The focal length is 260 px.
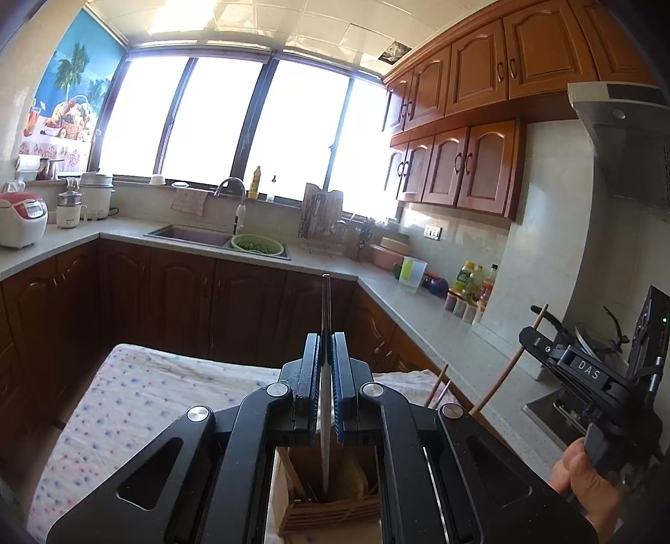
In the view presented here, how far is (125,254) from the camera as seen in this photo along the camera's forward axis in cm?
102.2

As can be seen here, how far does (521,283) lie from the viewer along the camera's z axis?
702 mm

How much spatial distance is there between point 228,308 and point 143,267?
1.624 ft

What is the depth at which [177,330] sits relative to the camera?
3.941 ft

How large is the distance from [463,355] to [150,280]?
4.499 feet

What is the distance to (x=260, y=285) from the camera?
4.026 ft

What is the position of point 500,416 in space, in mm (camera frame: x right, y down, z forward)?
(382, 303, 396)

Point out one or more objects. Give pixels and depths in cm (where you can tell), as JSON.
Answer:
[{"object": "sink", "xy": [189, 235]}, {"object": "rice cooker", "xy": [21, 218]}, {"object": "wooden utensil holder", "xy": [331, 509]}, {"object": "slim grey chopstick", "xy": [325, 318]}, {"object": "white dotted cloth", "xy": [126, 402], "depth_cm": 29.9}, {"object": "green colander", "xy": [256, 244], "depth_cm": 140.0}]

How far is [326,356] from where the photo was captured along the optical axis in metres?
0.11

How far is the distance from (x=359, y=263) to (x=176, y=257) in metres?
1.07

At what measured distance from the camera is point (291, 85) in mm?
1587

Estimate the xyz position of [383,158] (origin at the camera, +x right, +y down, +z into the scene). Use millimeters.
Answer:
(461, -886, 1797)

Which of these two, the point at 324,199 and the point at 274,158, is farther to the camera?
the point at 274,158

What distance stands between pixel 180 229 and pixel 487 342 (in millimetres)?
1703

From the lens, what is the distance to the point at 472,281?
111.4cm

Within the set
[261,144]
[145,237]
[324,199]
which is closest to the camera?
[145,237]

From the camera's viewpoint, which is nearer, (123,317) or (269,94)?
(123,317)

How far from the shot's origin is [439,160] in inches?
45.98
